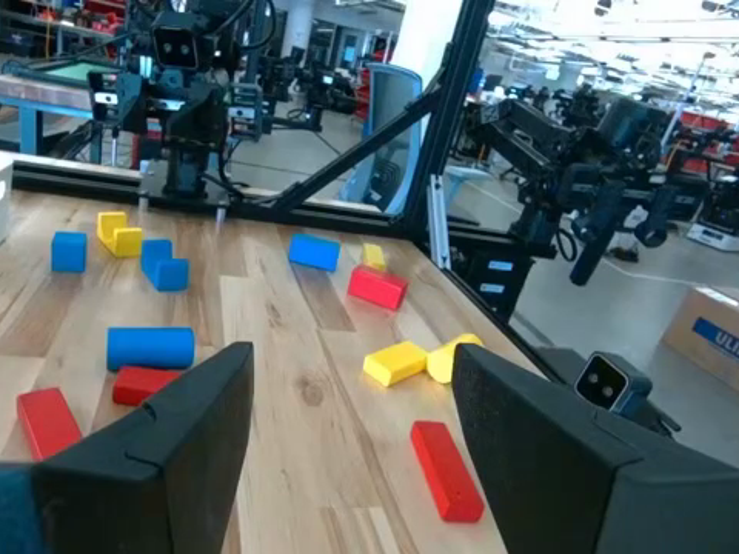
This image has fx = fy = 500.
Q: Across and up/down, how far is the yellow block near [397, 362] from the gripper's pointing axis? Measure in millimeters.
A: In the end effector's frame, pointing the fingers straight at the yellow block near [397, 362] calls for a shift of 59 mm right and 160 mm down.
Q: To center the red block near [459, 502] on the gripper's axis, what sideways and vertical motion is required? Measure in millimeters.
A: Aligning the claw with the red block near [459, 502] in the tool frame takes 76 mm right and 176 mm down.
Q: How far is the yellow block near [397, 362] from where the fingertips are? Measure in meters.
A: From the end effector fingertips to the yellow block near [397, 362] it is 0.337 m.
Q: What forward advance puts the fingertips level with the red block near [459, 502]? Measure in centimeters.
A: The red block near [459, 502] lies ahead of the gripper tips, along the gripper axis, by 14.4 cm.
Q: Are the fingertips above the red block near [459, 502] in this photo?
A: Yes.
